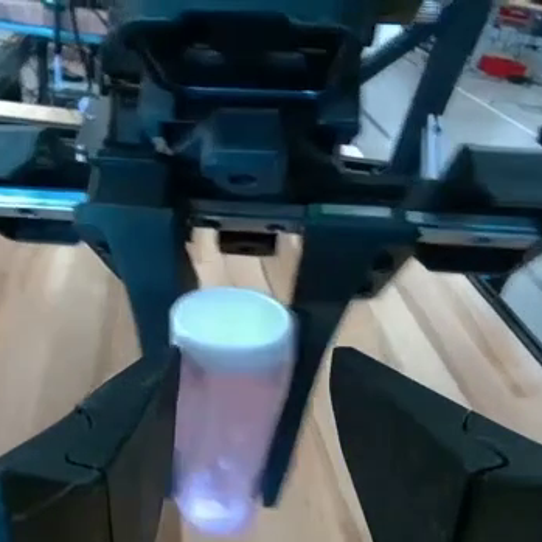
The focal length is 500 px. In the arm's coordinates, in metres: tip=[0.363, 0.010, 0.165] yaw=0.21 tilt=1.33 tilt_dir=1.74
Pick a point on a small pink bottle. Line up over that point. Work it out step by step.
Small pink bottle: at (222, 420)
Where the gripper would land: (260, 383)
Gap right in the image ~ -0.006 m
Gap up in the image ~ 0.000 m
Image right, in the arm's axes = (cos(yaw), sin(yaw)) = (cos(0.21), sin(0.21)) = (0.978, 0.208)
Image up, in the arm's axes = (-sin(yaw), cos(yaw)) = (-0.208, 0.978)
Move = gap right * image right + gap up * image up = -0.006 * (0.978, 0.208) + 0.000 * (-0.208, 0.978) = (-0.006, -0.001) m
Target = tip + move = (0.363, 0.010) + (-0.006, -0.001) = (0.357, 0.009) m
Length of the move = sqrt((-0.006)**2 + (-0.001)**2) = 0.006 m
Lined up before moving (within 0.02 m)? 0.006 < 0.02, so yes
